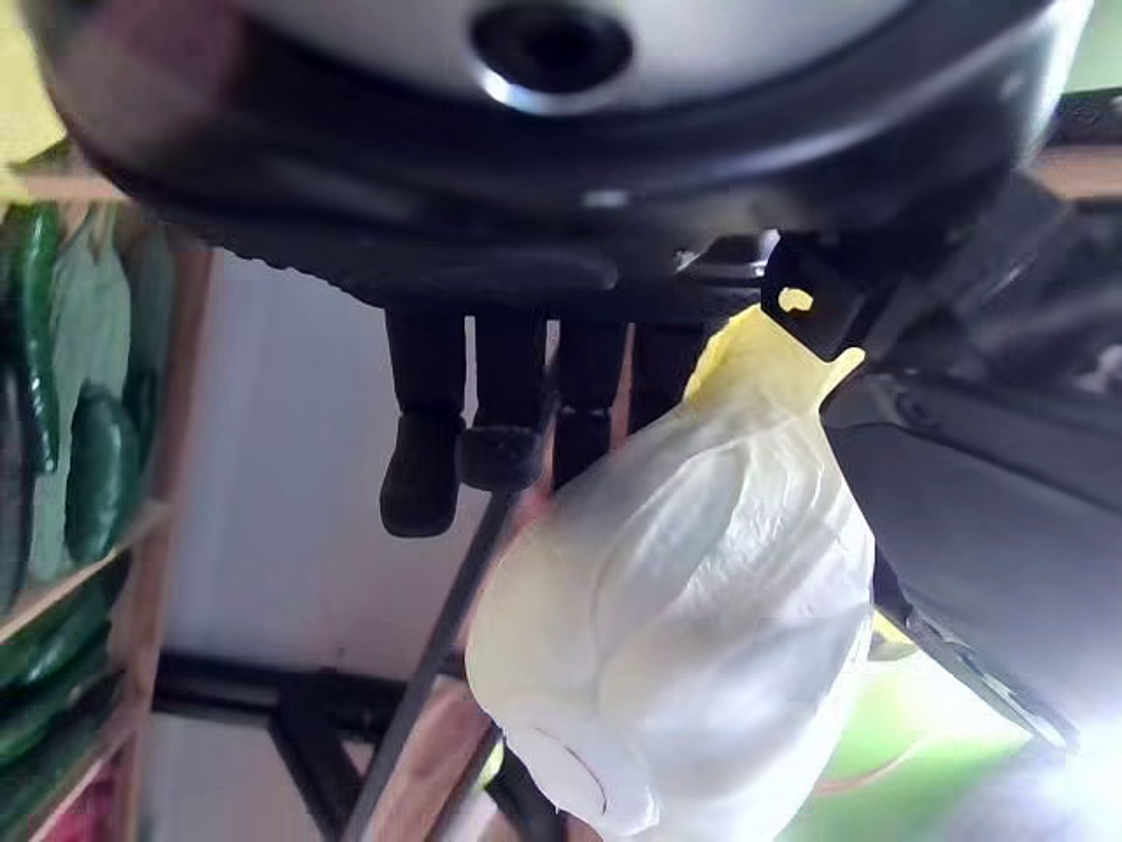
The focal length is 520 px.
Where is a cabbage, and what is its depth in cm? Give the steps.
Position in the image: (689, 623)
Endpoints: (589, 471), (848, 707)
Apparent span = sqrt((848 - 589)^2 + (707 - 471)^2) = 350 px
Physical span: about 5.9 cm
Depth = focal length * physical span / apparent span = 520 * 5.9 / 350 = 8.8 cm
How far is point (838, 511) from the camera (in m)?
0.09
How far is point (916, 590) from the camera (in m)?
0.08
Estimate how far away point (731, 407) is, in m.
0.10
